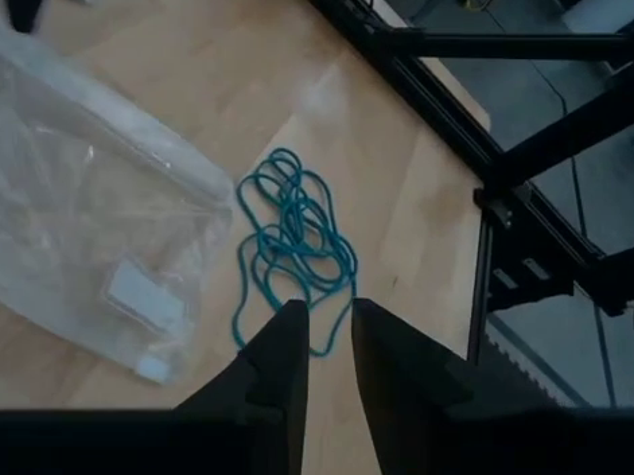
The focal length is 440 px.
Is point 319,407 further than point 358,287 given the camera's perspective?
No

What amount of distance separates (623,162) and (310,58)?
528.2 cm

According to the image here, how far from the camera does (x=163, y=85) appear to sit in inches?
11.74

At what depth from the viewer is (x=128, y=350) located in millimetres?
208

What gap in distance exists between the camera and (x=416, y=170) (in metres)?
0.477

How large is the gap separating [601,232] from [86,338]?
11.795ft

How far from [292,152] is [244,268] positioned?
4.86 inches

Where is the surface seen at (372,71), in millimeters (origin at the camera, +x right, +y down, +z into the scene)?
(64, -194, 515)

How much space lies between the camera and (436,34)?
482 mm

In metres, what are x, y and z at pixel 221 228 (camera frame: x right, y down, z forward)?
(-0.062, -0.006, 0.277)

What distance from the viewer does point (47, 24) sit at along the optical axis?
0.259 meters

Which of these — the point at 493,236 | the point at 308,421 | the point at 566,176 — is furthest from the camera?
the point at 566,176

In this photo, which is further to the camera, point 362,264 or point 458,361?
point 362,264

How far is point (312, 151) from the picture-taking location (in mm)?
375

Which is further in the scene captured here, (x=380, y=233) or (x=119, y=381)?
(x=380, y=233)

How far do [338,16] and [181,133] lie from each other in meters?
0.293

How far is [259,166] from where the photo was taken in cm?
32.0

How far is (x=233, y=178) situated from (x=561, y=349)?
221.3 cm

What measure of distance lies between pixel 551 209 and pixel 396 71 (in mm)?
296

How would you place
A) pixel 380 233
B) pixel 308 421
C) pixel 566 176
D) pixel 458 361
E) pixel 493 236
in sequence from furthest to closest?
pixel 566 176 > pixel 493 236 > pixel 380 233 > pixel 308 421 > pixel 458 361

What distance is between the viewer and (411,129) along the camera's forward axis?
513 mm

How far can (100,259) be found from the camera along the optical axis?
0.218m

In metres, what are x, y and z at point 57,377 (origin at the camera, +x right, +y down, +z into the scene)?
(-0.115, 0.062, 0.184)
